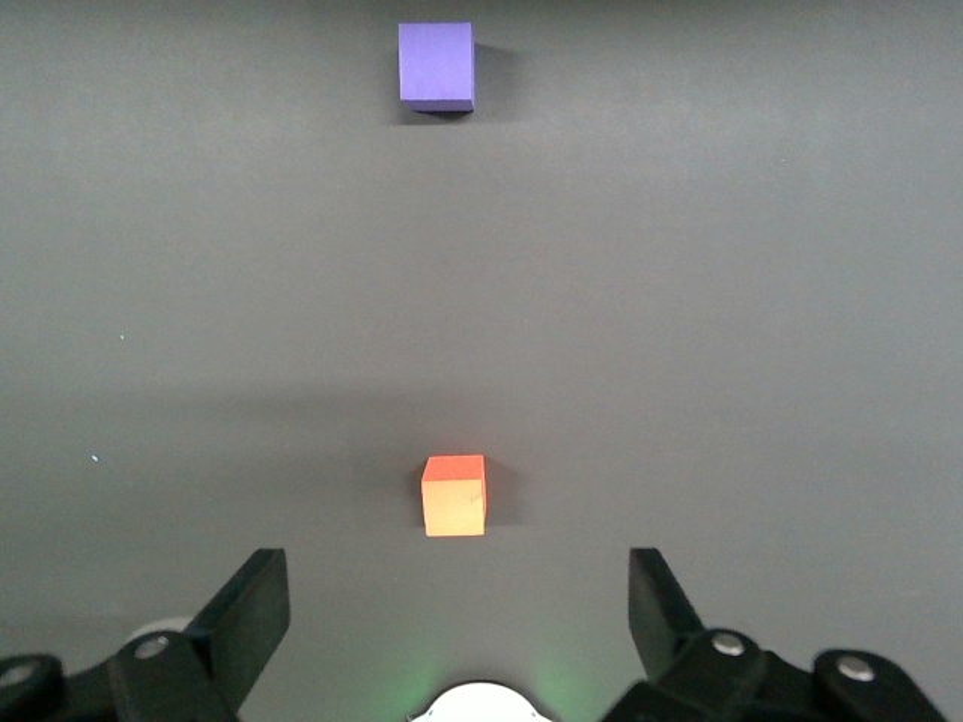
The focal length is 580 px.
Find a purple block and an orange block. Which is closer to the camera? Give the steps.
Purple block: at (437, 51), depth ~ 48.4 cm
Orange block: at (453, 482), depth ~ 57.8 cm
Compare the depths: 48.4 < 57.8
Closer to the camera: purple block
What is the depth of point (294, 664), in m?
0.707
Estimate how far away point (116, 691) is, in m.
0.096
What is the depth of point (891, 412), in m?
0.604
